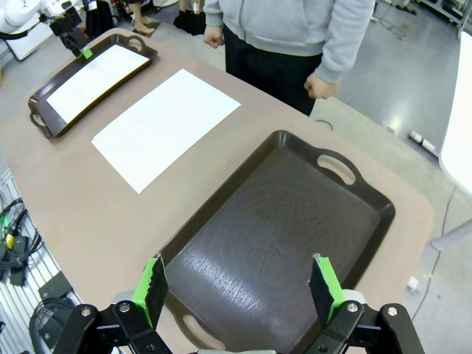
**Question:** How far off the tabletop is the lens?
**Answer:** 17.8 inches

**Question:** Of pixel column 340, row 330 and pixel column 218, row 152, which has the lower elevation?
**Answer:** Pixel column 218, row 152

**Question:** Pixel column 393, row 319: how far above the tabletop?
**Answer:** 14.0 inches

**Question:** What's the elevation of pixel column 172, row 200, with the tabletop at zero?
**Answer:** 0.0 inches

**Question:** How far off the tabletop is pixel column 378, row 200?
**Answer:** 0.9 inches

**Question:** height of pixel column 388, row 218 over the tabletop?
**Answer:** 0.9 inches

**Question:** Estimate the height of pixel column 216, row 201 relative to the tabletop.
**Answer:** 0.8 inches

